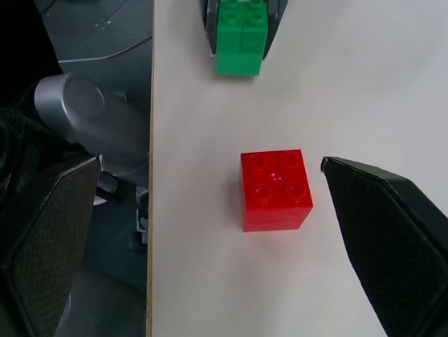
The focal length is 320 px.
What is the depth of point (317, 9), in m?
0.26
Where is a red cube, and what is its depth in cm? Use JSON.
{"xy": [274, 190], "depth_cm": 14.8}
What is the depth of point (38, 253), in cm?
6.2
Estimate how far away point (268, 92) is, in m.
0.22
